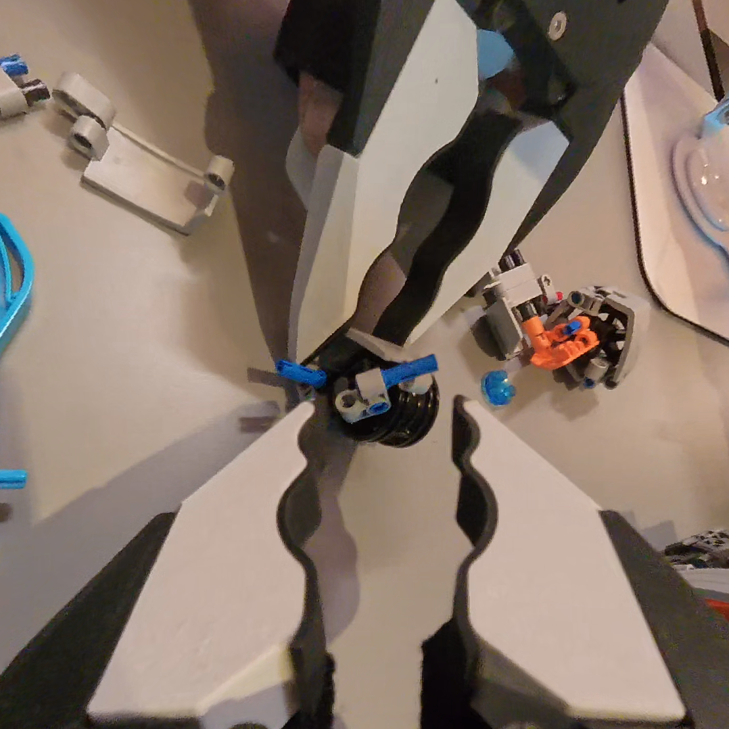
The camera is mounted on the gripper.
the depth at the point at (x=198, y=196) in cm? Roughly is fine.
about 20 cm
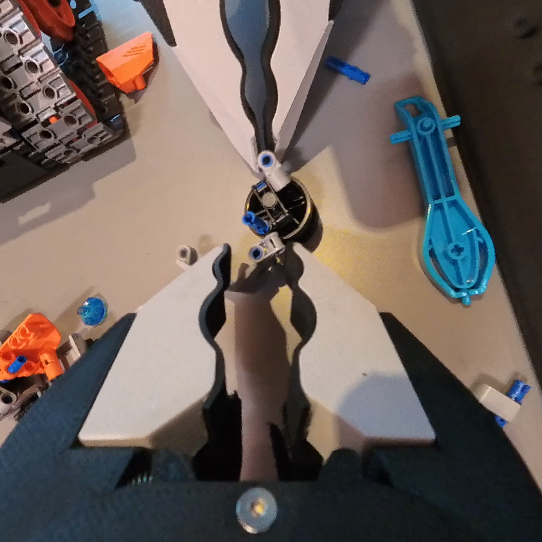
the depth at the point at (x=540, y=423) in cm? Roughly is fine.
about 13 cm
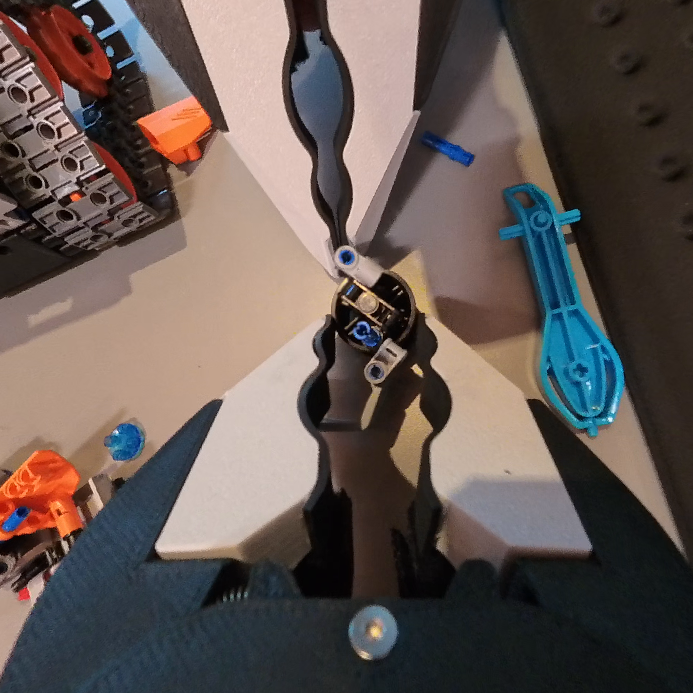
the depth at the point at (x=305, y=398) in cm? Roughly is fine.
about 9 cm
